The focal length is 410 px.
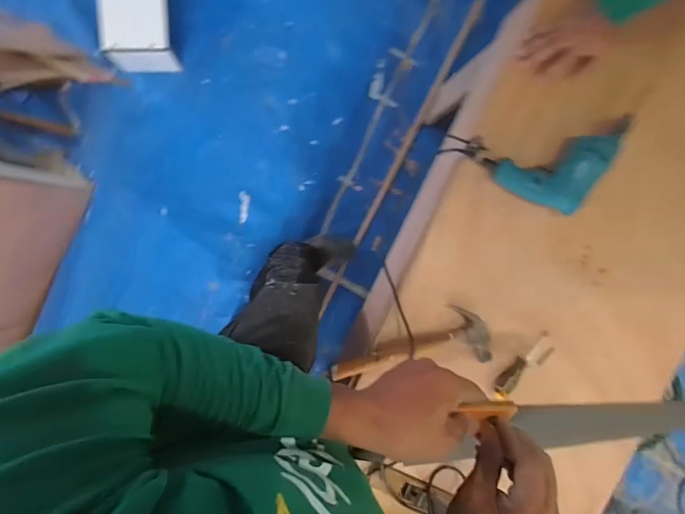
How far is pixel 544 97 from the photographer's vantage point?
83.3 centimetres

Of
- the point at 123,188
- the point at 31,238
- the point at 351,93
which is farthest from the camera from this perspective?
the point at 351,93

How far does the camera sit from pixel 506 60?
86.7 centimetres

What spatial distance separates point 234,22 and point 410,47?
0.599 m

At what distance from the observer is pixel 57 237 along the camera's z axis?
119.9 cm

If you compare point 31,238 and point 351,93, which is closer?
point 31,238

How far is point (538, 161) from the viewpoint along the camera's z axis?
809mm

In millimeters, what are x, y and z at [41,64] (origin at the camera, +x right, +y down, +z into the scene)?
(-823, -527, 1069)

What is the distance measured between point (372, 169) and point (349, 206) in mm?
150

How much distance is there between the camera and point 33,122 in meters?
1.280

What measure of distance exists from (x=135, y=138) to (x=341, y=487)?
53.26 inches

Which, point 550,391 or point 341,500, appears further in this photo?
point 550,391

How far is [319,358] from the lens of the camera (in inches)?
59.27

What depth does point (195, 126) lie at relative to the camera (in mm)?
1361

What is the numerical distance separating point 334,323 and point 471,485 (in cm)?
110.4

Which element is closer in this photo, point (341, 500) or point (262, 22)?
point (341, 500)

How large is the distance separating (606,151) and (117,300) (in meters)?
1.376

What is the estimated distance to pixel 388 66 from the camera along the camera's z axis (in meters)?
1.425

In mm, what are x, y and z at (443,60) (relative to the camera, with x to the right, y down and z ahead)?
(342, -672, 1443)

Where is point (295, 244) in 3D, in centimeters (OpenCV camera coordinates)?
(-14.3, -3.8, 121.7)

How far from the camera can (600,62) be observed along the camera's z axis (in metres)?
0.804

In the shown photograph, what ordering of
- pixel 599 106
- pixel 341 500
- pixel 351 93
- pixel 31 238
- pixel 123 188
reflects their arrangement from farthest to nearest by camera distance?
1. pixel 351 93
2. pixel 123 188
3. pixel 31 238
4. pixel 599 106
5. pixel 341 500

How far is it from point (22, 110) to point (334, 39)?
1044mm
